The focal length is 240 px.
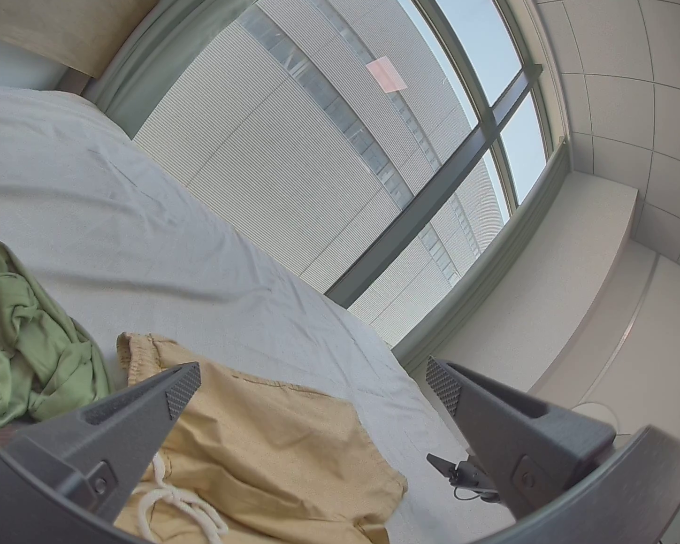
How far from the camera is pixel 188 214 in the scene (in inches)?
24.56

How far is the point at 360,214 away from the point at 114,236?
123.7cm

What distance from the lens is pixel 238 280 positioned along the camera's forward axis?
0.585 meters

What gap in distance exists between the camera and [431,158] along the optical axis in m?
1.427

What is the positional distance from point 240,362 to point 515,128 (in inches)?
94.67

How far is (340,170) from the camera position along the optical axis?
1.204 meters

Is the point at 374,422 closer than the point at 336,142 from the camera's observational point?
Yes

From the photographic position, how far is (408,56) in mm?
1039

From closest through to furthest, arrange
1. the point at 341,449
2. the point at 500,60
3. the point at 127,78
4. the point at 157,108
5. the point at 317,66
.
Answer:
1. the point at 341,449
2. the point at 127,78
3. the point at 157,108
4. the point at 317,66
5. the point at 500,60

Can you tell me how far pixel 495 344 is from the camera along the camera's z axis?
1.782 meters

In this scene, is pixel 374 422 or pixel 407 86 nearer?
pixel 374 422

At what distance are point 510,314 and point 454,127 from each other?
1509mm

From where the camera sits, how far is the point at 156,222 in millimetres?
436

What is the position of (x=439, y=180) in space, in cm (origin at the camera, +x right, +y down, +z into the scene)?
(65.5, -56.7, 145.3)

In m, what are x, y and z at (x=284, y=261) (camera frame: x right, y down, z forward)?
(-0.303, -0.054, 1.303)

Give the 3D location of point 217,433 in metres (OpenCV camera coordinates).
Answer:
(-0.096, 0.137, 0.167)

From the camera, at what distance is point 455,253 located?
5.845 ft

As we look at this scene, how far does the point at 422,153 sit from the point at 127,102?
1.532 m

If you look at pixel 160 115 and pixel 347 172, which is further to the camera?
pixel 347 172

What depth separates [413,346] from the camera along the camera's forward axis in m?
1.806

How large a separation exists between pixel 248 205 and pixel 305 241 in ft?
1.211

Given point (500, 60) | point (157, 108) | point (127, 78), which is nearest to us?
point (127, 78)

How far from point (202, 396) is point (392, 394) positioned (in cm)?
77.7
